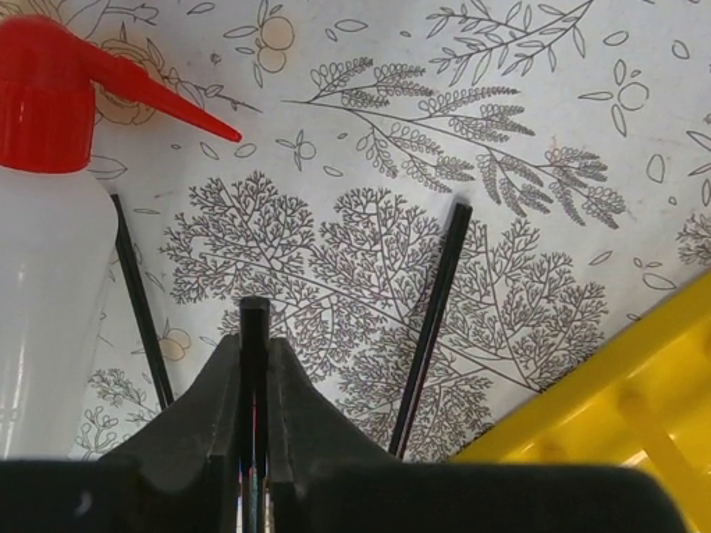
| distance from camera to the surface at [433, 372] | 22.7 cm. |
| which nearer the surface at [164, 402] vs the surface at [48, 283] | The surface at [48, 283]. |
| nearer item, the surface at [137, 32] vs the surface at [255, 279] | The surface at [137, 32]. |
